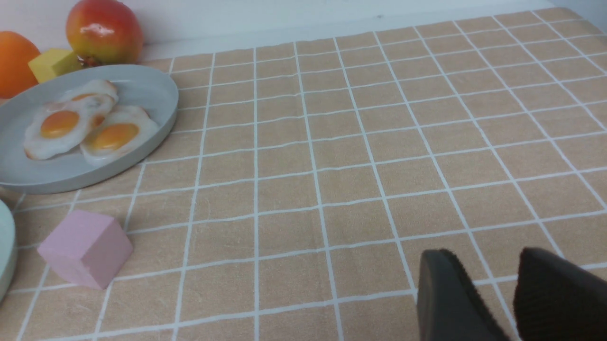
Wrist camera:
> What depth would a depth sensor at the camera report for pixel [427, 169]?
approx. 13.2in
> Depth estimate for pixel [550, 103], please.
approx. 15.1in
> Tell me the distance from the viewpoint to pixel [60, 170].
approx. 14.6in
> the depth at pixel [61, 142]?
approx. 15.2in
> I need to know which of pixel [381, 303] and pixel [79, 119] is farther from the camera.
pixel [79, 119]
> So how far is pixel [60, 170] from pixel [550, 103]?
approx. 17.0in
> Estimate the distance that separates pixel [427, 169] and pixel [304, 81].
approx. 6.9in
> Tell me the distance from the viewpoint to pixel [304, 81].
approx. 17.6in
